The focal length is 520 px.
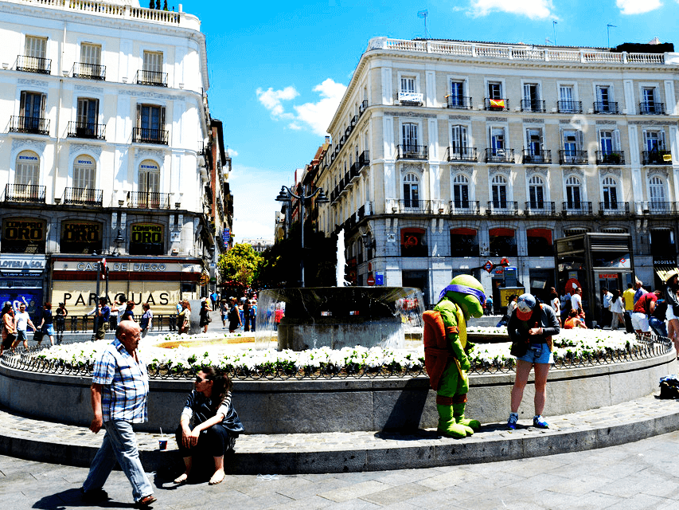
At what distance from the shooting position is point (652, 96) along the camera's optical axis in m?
40.3

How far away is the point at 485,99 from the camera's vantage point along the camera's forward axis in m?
38.2

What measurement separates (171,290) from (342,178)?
827 inches

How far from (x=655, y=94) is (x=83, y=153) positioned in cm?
4149

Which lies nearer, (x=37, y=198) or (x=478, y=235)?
(x=37, y=198)

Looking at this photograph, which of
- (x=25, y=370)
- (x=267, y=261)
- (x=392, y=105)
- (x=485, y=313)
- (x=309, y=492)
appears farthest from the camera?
(x=267, y=261)

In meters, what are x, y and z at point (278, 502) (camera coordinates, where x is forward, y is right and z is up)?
(4.28, -0.51, -2.04)

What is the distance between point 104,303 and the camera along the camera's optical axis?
21.3 m

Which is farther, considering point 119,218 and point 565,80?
point 565,80

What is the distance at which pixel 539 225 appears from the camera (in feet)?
124

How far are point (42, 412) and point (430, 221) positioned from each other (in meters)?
31.8

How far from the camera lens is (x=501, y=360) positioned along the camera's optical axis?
20.6 feet

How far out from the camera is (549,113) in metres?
38.4

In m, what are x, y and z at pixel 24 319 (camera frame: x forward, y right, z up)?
(16.02, -9.65, -1.99)

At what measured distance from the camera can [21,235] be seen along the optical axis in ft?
98.4

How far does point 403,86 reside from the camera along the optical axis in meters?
37.4

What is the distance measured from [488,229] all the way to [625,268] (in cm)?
1823

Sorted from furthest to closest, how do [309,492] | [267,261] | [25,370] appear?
[267,261] → [25,370] → [309,492]

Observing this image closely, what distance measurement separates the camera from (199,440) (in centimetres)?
484

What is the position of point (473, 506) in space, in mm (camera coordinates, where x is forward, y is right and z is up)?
(4065, 1055, -1980)

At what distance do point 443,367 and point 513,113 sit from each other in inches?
1449

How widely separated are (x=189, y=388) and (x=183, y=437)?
116 centimetres

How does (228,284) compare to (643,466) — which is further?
(228,284)
